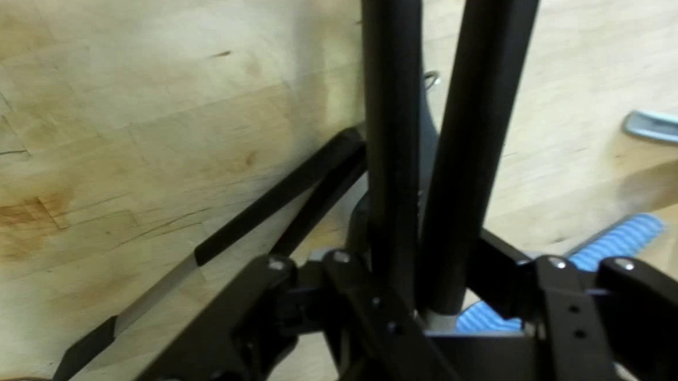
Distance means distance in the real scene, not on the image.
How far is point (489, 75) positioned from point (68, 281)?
0.273m

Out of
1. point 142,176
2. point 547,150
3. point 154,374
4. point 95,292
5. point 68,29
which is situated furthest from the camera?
point 547,150

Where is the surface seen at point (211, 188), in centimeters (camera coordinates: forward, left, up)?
(25.6, 7.7, 0.1)

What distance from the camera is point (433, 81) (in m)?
0.253

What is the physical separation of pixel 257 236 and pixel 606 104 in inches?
9.93

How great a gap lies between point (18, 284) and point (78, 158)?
9.8 cm

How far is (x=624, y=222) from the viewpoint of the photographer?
1.172 feet

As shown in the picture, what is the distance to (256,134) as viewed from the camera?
0.806 ft

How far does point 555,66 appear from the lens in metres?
0.269

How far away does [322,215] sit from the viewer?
27.3cm

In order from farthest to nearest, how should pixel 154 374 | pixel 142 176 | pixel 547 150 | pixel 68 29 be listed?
pixel 547 150
pixel 142 176
pixel 68 29
pixel 154 374

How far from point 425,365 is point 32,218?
0.819 feet

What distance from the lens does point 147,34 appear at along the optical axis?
207 millimetres

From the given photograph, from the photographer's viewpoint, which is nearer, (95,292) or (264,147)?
(264,147)

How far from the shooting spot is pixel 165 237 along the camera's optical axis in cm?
26.5

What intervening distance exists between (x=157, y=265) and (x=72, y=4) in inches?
6.16

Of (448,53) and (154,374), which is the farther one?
(448,53)

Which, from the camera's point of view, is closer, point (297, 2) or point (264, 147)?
point (297, 2)

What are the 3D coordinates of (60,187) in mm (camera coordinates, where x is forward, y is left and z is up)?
(233, 154, 2)

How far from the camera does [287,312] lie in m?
0.104

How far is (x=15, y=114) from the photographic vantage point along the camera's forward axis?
0.688ft

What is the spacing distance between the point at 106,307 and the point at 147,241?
62 mm

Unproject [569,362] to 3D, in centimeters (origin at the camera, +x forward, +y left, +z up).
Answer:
(7.8, -4.2, -3.1)
